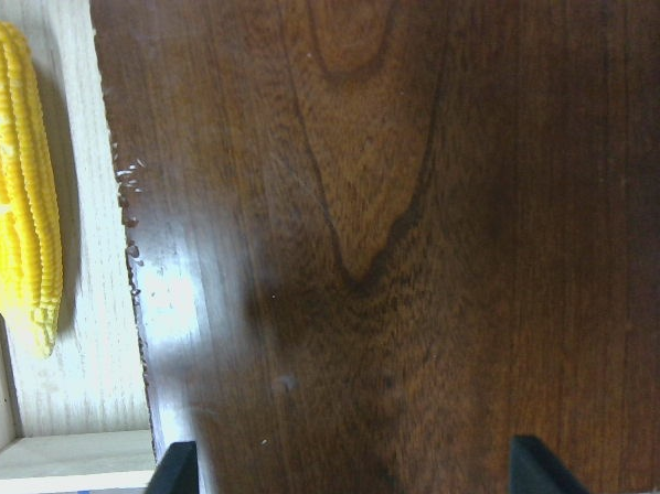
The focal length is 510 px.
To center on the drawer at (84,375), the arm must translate left.
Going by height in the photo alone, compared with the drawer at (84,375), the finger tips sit lower.
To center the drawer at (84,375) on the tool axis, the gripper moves 150 mm left and 25 mm down.
